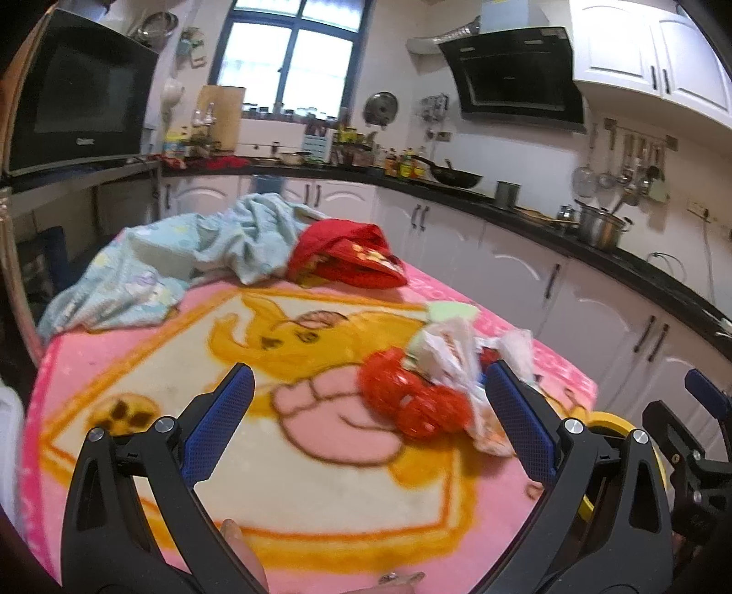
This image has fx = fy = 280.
farthest of the surface at (x=261, y=262) and the surface at (x=194, y=326): The surface at (x=261, y=262)
viewer distance to the surface at (x=452, y=504): 18.6 centimetres
nearer item, the surface at (x=442, y=193) vs the surface at (x=437, y=458): The surface at (x=437, y=458)
viewer distance to the surface at (x=153, y=148): 107.2 centimetres
3D distance between the surface at (x=194, y=326) and the surface at (x=261, y=262): 17.6 centimetres
